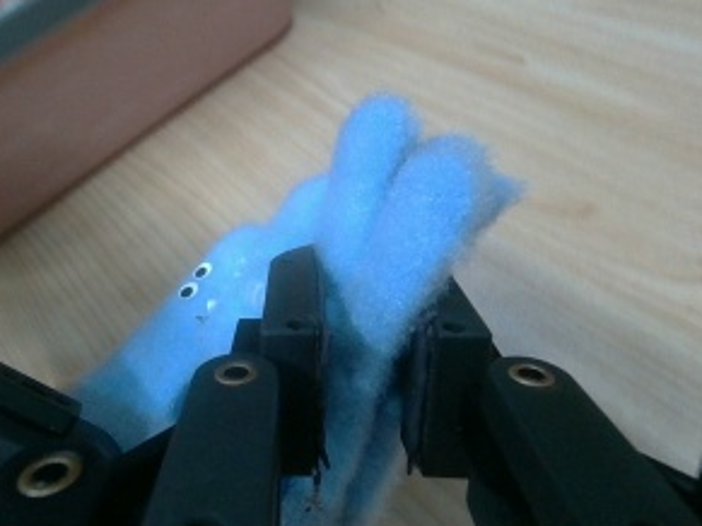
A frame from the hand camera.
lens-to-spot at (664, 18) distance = 26 centimeters
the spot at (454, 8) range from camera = 29 centimeters
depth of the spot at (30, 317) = 22 centimeters
